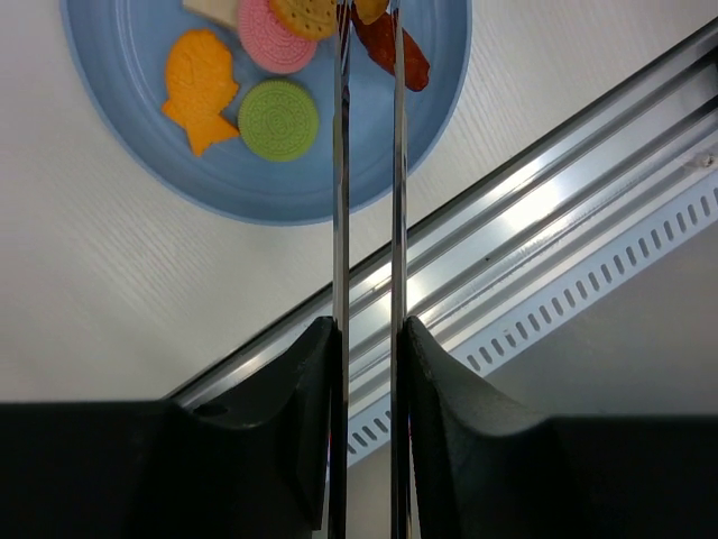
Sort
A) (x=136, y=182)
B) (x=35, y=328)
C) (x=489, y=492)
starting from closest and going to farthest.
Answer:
(x=489, y=492), (x=136, y=182), (x=35, y=328)

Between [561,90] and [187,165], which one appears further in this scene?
[561,90]

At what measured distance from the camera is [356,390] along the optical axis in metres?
0.330

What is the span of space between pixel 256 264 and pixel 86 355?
0.129 metres

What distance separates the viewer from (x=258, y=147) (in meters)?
0.247

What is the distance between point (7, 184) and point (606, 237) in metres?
0.386

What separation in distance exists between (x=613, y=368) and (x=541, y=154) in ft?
0.664

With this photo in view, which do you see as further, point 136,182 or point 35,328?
point 35,328

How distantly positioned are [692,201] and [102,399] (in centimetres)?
44.8

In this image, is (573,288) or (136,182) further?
(573,288)

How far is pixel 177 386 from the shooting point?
1.014ft

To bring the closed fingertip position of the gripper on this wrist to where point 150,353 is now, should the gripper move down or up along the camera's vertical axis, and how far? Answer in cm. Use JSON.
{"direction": "down", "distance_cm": 3.7}

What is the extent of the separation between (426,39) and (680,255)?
0.850ft

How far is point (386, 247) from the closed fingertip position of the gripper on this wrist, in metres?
0.151

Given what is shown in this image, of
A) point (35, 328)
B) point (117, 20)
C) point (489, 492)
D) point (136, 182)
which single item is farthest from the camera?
point (35, 328)

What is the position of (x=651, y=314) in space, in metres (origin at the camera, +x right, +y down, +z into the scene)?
(0.234, 0.037, 0.355)

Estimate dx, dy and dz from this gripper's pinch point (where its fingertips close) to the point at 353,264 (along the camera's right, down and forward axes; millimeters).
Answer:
(-8, -23, 147)

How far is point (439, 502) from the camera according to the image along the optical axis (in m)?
0.069

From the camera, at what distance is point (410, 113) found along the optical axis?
25.8 centimetres

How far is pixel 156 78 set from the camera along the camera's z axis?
0.229 meters

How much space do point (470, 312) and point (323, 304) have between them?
0.355ft

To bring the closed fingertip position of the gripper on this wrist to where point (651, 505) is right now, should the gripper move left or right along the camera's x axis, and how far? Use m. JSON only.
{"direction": "right", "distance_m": 0.018}

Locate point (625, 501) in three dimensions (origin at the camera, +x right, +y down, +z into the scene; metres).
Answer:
(0.018, 0.016, 0.030)

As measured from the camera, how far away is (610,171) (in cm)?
30.2

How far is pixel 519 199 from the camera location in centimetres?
29.9

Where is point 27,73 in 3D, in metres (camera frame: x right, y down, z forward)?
(-0.176, -0.103, 0.227)

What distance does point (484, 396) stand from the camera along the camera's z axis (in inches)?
3.23
